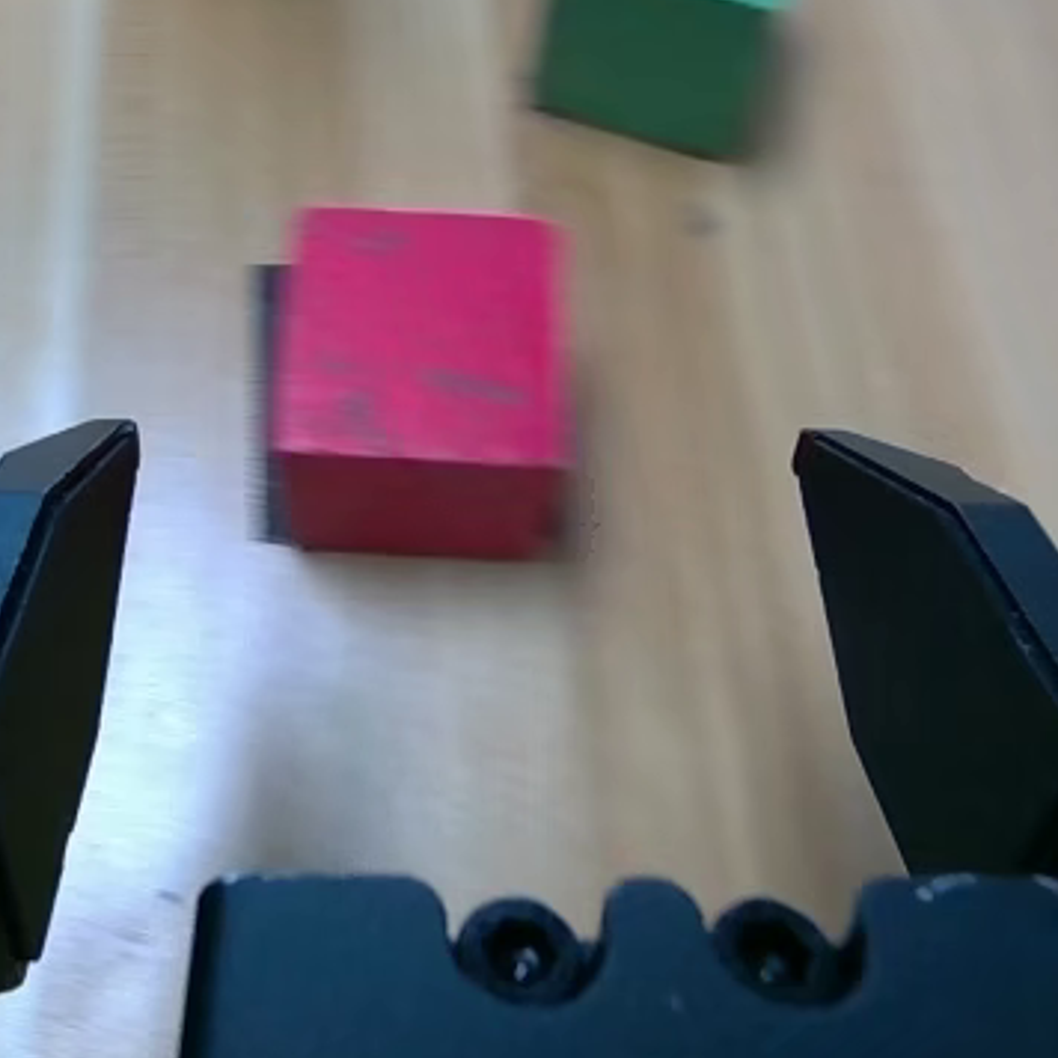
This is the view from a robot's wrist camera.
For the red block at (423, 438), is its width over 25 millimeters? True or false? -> True
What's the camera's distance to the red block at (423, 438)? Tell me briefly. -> 155 millimeters from the camera.
